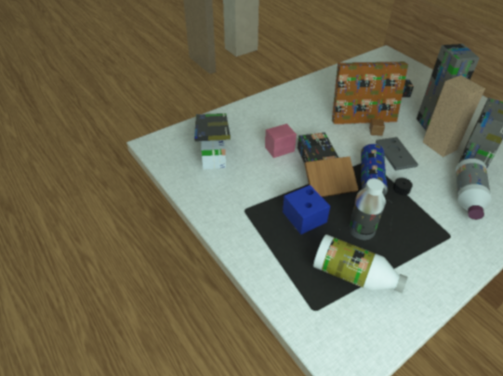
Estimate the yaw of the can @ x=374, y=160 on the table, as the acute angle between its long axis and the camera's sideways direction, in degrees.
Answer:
80 degrees
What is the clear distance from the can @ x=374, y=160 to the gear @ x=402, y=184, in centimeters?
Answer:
2.2 cm
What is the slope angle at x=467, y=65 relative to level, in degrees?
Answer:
90 degrees
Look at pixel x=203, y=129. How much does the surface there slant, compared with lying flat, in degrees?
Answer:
21 degrees
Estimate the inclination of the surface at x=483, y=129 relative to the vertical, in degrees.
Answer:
0 degrees
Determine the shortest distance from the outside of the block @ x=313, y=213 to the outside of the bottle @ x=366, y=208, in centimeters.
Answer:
4.5 cm
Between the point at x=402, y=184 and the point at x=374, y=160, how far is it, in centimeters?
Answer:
8.0 cm
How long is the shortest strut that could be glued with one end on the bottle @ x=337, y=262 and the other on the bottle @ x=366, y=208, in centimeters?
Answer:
5.3 cm
